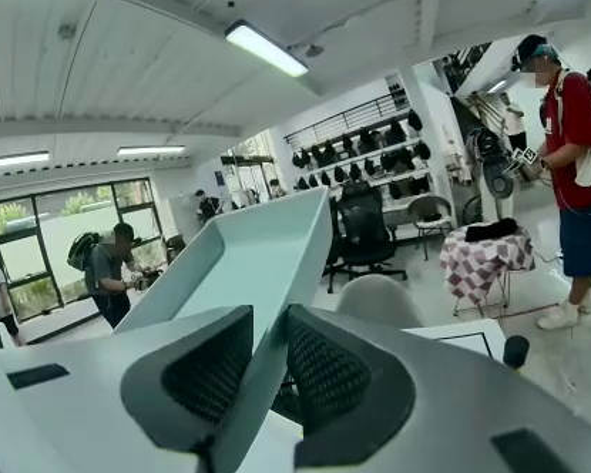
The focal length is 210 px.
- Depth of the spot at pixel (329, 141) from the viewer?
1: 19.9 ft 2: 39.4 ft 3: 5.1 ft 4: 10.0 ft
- 4
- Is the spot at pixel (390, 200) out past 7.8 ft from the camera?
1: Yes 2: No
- 1
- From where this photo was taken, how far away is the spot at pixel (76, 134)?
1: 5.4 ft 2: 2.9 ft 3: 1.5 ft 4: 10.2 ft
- 1
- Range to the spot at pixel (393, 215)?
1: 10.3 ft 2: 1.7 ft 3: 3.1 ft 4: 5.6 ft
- 1
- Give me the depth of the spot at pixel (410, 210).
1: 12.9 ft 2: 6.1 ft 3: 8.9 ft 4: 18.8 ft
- 3
